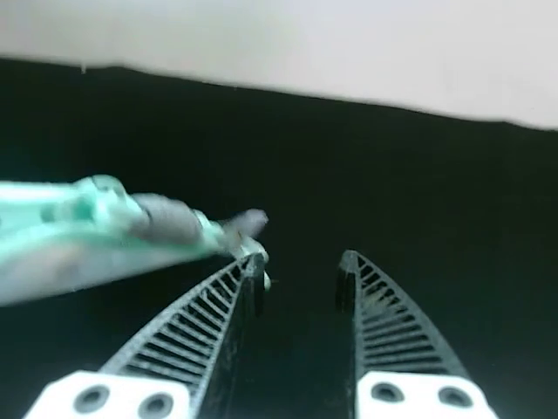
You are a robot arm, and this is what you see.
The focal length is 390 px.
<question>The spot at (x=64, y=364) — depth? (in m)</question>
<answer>0.323 metres</answer>
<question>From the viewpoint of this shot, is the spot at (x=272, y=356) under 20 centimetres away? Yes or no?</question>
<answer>no</answer>
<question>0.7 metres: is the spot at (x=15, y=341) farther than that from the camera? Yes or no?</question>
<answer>no</answer>
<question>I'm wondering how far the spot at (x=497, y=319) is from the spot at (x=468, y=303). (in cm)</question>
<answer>2.5 centimetres</answer>
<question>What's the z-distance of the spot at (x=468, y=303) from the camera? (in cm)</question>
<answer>33.2 centimetres</answer>
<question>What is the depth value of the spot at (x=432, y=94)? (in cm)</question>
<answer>43.2 centimetres</answer>
